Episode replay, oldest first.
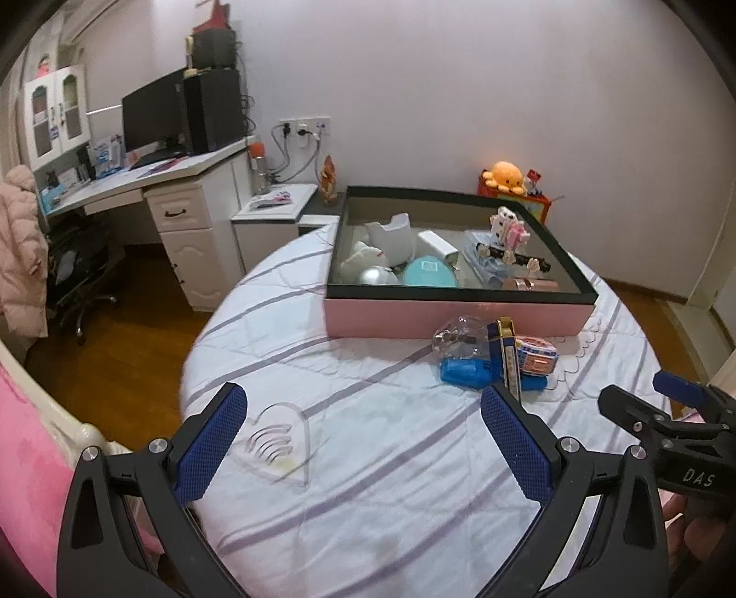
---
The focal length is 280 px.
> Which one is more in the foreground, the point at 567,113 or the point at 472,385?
The point at 472,385
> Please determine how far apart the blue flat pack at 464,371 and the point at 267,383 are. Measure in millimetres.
About 160 millimeters
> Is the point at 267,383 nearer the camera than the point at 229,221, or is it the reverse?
The point at 267,383
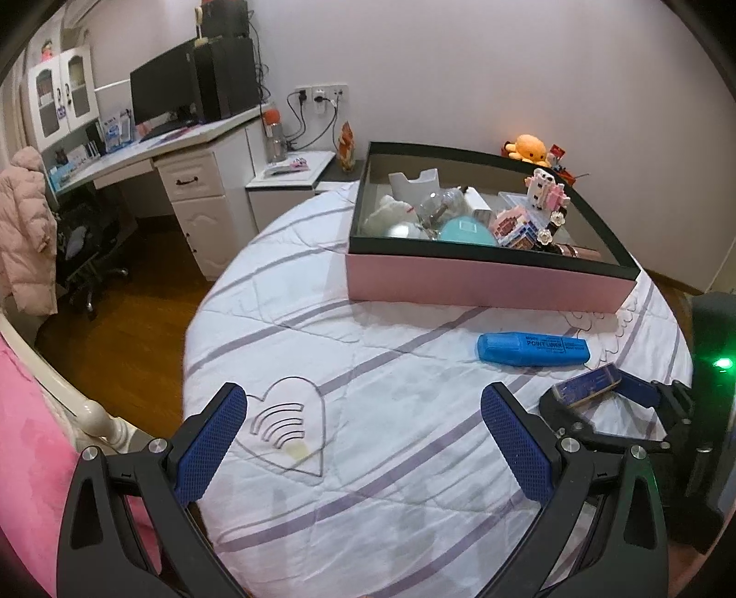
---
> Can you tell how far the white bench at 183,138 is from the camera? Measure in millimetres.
About 721 millimeters
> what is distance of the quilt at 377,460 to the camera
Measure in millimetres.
About 140 millimeters
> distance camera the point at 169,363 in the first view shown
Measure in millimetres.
About 1035 millimeters
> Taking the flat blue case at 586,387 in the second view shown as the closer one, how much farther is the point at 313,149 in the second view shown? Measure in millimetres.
About 1088 millimeters
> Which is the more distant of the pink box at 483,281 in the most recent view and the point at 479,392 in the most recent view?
The pink box at 483,281 in the most recent view
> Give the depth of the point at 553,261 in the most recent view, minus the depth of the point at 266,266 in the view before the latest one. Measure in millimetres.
-159 millimeters
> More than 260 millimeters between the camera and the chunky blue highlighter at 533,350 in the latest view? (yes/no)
No
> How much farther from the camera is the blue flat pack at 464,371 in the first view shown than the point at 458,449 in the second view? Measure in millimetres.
72 millimeters
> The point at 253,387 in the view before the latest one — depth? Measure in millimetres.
About 211 millimeters
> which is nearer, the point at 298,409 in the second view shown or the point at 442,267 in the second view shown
The point at 298,409 in the second view shown
